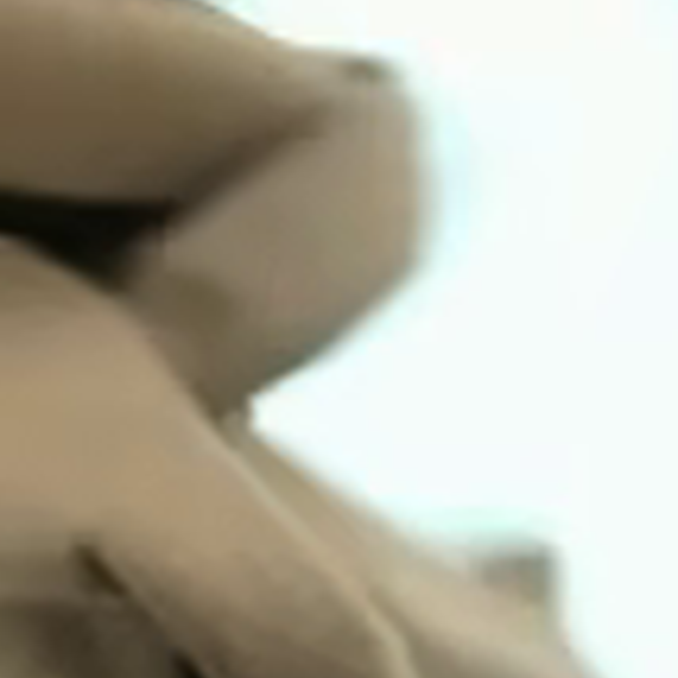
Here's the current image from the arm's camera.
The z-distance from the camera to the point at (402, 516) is 550 mm.
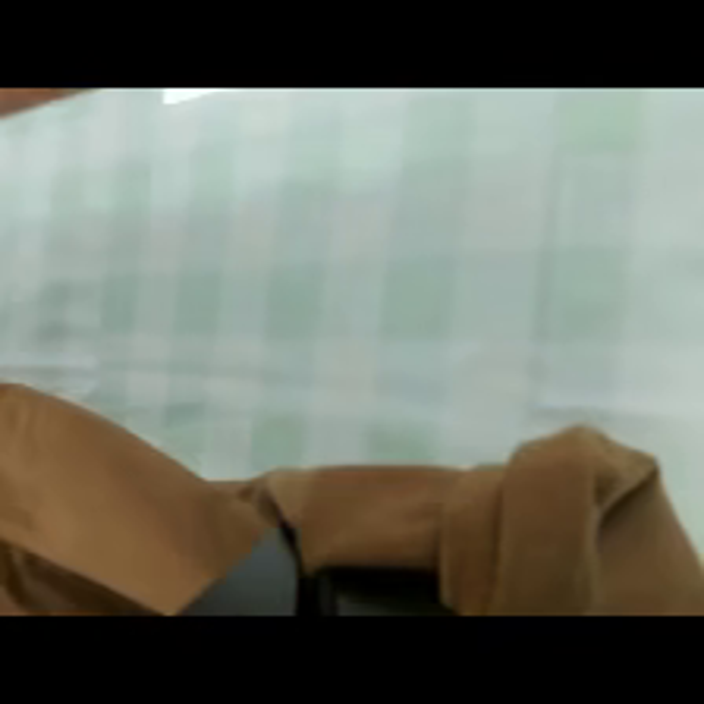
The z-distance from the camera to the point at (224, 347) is 423 mm.
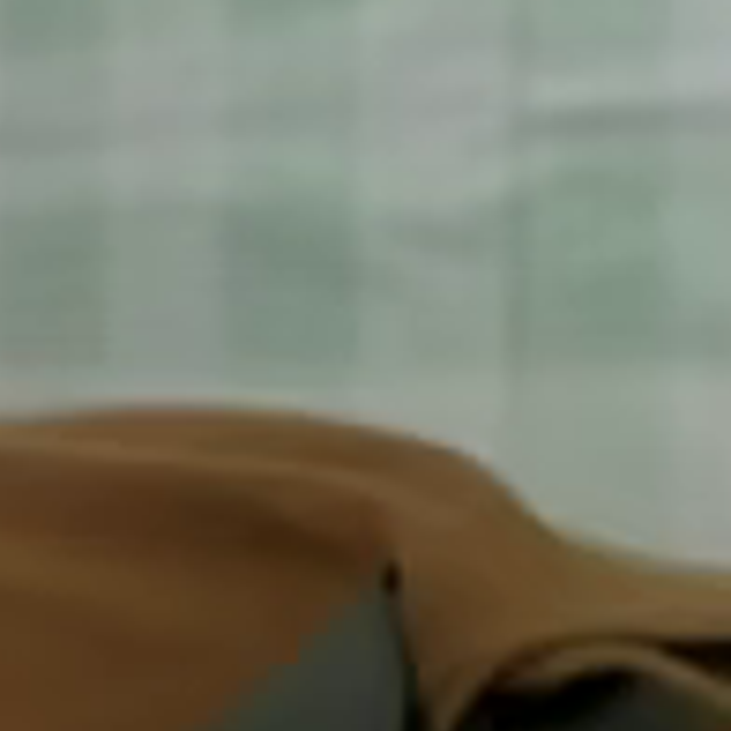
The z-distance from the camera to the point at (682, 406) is 335 mm.
